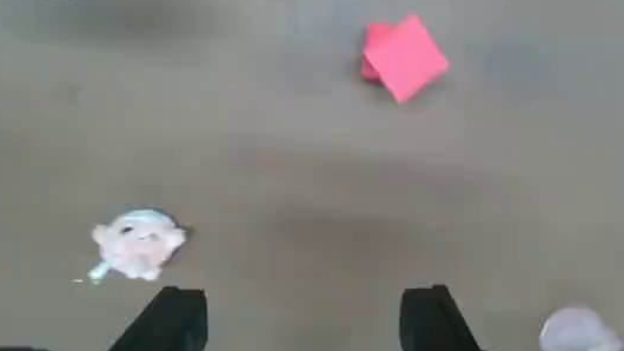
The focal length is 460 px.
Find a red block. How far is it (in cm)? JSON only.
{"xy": [406, 59], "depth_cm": 44.0}
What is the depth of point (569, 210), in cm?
58.6
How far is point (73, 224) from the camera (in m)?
0.602
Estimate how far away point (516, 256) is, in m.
0.598
